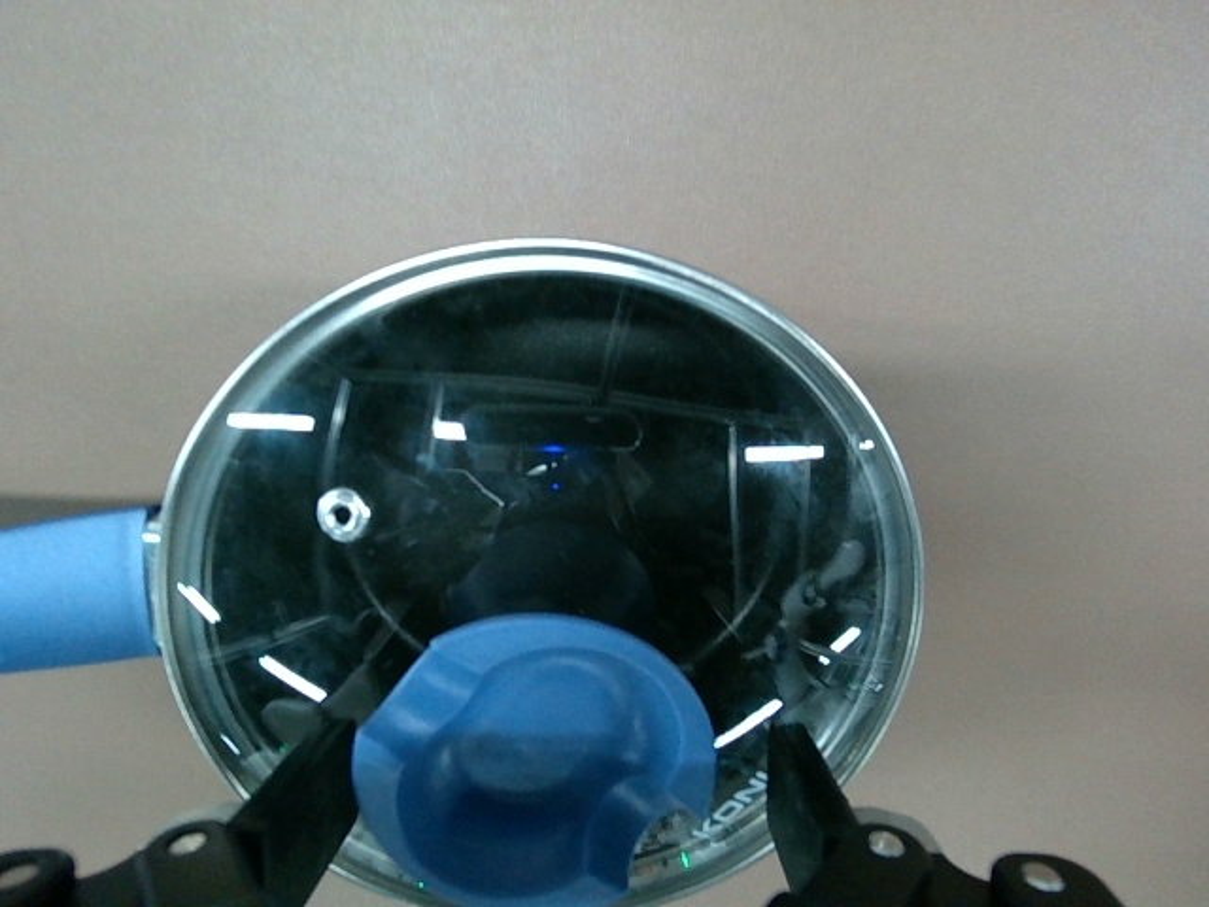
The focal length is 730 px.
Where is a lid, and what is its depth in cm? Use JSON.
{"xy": [580, 429], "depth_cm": 16.3}
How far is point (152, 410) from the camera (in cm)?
23.1
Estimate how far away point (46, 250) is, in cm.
21.6
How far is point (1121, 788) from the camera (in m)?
0.299
